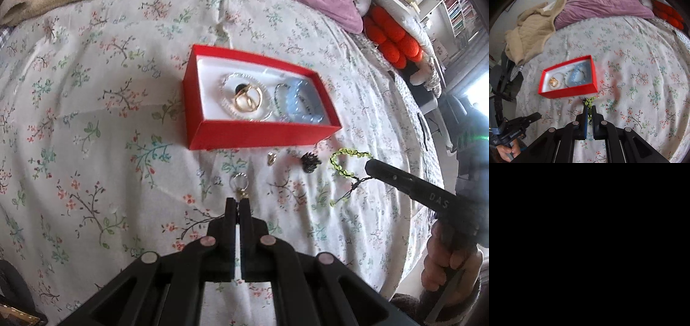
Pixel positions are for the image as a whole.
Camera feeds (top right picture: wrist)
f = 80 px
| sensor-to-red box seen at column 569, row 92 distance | 21 cm |
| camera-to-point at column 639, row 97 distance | 17 cm |
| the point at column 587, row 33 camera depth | 29 cm |
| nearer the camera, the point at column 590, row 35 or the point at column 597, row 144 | the point at column 597, row 144 |
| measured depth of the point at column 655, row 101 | 15 cm |
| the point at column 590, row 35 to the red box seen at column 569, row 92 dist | 27 cm |
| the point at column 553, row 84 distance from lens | 23 cm |
